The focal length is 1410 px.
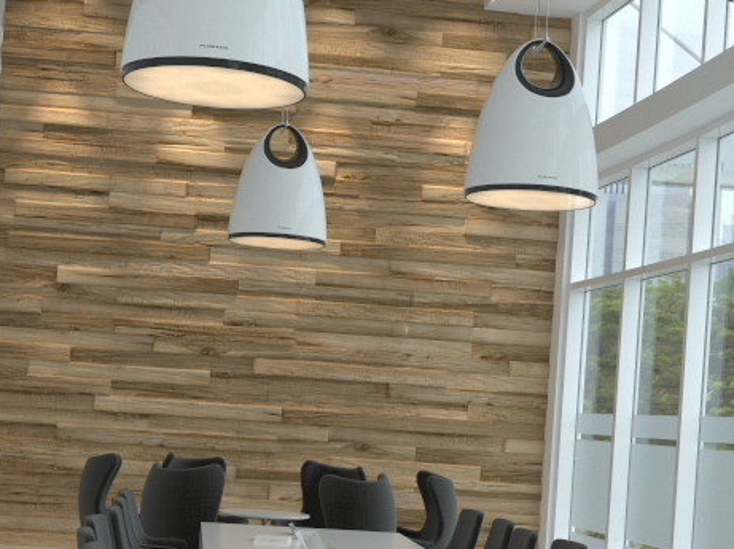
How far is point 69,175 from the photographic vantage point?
1529 centimetres

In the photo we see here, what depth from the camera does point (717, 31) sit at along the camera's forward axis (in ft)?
41.1

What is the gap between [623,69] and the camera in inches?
587

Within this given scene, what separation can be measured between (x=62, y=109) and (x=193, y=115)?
139 centimetres

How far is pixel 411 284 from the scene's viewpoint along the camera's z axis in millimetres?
15484

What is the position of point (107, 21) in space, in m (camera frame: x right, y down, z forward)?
(-2.79, -2.70, 15.50)

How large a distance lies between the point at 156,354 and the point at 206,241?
133 centimetres

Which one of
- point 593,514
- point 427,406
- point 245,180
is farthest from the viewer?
point 427,406

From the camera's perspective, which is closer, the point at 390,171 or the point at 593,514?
the point at 593,514

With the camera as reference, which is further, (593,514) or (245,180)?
(593,514)

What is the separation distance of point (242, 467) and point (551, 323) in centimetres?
374

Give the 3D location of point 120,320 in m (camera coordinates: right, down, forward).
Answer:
(-2.65, 0.50, 15.18)

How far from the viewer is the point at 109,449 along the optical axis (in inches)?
593

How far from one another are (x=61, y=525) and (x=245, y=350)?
8.96 ft

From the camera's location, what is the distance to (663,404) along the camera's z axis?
13.0 m

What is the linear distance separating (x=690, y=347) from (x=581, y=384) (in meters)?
3.05

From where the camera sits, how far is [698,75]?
1155 centimetres

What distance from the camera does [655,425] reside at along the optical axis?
13.1 meters

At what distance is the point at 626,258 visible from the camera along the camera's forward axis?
13.9 m

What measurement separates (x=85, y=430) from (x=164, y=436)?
33.5 inches

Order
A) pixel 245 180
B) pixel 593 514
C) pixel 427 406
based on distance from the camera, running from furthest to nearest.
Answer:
pixel 427 406 → pixel 593 514 → pixel 245 180

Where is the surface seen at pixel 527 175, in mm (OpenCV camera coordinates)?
(1006, -610, 8946)
